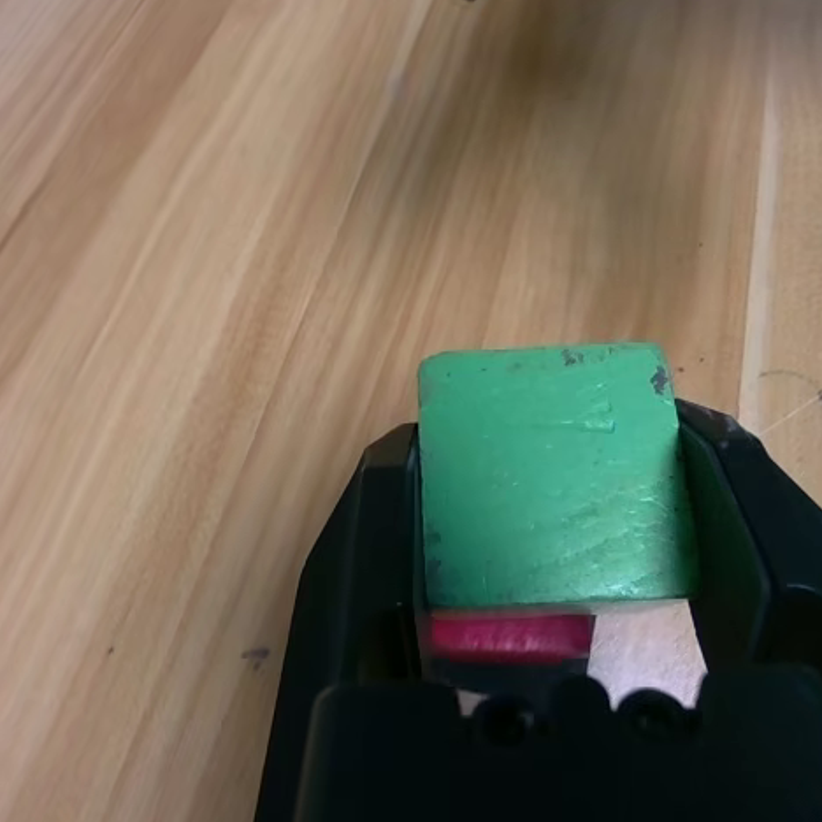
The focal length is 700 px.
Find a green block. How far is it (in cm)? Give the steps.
Location: (548, 445)
Endpoints: (423, 485), (682, 472)
Span in pixels = √((682 − 423)² + (485 − 472)²) = 259 px
True span ≈ 3.9 cm
Distance from the camera = focal length × true span ÷ span in pixels = 700 × 3.9 ÷ 259 = 10.5 cm
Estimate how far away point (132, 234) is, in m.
0.23
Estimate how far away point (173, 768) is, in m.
0.17
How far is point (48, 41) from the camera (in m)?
0.27
